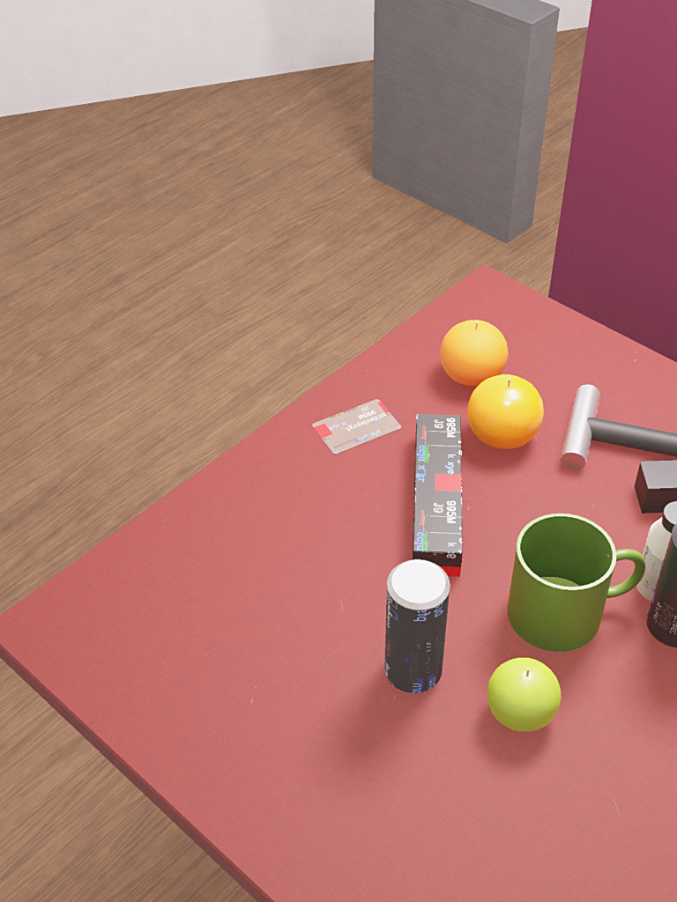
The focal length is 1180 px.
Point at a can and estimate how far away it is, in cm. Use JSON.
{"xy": [415, 625], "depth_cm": 99.0}
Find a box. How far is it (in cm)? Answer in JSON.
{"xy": [438, 492], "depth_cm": 119.0}
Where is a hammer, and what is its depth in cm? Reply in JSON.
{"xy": [606, 432], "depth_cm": 127.1}
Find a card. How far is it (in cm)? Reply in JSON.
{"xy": [356, 426], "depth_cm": 131.0}
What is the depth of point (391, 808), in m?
0.990
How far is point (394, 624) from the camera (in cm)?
100.4
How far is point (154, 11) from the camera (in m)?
3.279
